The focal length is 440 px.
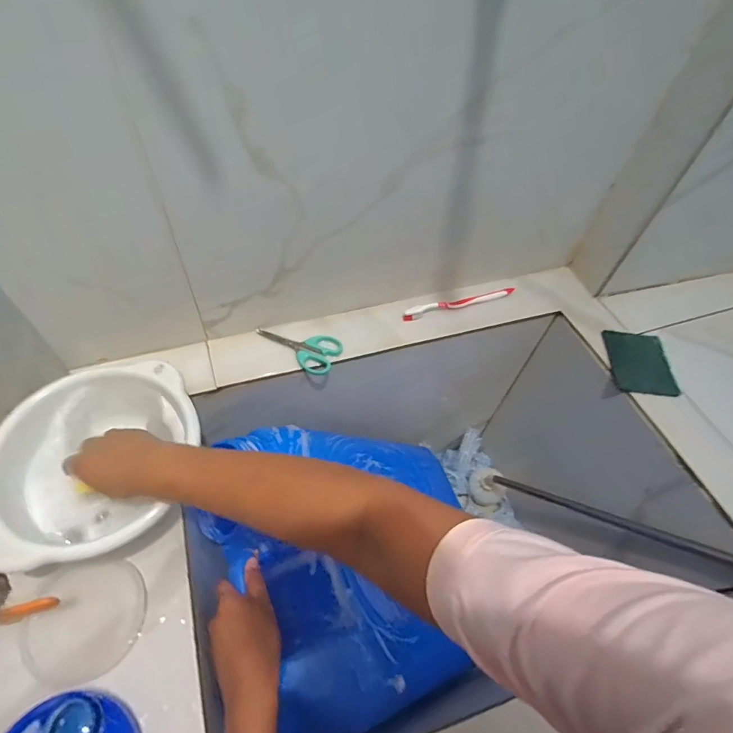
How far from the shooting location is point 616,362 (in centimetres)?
65.9

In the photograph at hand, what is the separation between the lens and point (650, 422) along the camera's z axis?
620 mm

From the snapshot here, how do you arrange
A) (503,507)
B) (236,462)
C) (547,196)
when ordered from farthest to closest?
(503,507) > (547,196) > (236,462)

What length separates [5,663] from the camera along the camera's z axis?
37.7 cm

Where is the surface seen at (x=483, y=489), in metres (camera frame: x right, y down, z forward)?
(0.242, 0.258, 0.934)

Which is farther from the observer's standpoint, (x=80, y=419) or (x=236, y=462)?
(x=80, y=419)

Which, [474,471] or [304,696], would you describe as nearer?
[304,696]

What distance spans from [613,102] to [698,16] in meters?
0.106

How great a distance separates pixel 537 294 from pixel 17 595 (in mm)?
792

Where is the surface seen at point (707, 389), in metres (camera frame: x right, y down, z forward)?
(0.596, 0.040, 0.815)

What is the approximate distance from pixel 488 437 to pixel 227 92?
0.810m

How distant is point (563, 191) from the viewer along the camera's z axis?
68.9cm

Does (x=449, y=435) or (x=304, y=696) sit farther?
(x=449, y=435)

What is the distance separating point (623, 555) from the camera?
2.295ft

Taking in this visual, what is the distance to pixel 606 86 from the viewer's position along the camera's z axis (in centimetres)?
58.8

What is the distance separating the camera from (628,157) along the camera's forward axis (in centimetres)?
59.1

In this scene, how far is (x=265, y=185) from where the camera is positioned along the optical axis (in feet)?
1.519

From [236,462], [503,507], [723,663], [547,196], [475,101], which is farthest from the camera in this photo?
[503,507]

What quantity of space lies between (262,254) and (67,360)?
0.973 ft

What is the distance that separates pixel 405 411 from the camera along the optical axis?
982 millimetres

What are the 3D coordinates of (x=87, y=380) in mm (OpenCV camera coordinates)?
(-296, 15, 444)

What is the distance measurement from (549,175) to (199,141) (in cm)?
52.7

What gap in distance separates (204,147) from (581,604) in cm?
46.1
